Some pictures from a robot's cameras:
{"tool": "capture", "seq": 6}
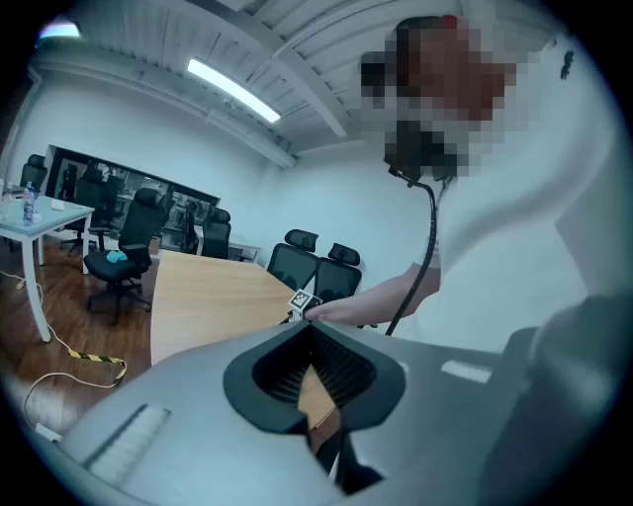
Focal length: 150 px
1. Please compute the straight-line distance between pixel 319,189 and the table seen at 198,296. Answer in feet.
5.3
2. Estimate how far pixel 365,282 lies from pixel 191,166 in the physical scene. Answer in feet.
8.8
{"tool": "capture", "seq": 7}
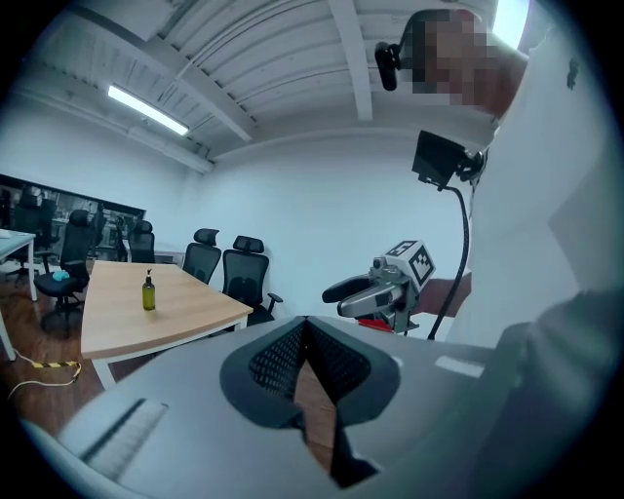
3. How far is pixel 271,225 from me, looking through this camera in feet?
4.7
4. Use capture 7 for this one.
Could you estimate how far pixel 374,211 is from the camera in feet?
3.6
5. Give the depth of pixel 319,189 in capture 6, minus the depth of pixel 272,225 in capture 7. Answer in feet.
1.0
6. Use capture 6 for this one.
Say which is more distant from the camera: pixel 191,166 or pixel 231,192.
pixel 231,192
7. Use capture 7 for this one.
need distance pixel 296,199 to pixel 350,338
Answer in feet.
4.5
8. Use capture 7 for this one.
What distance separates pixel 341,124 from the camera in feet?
3.8
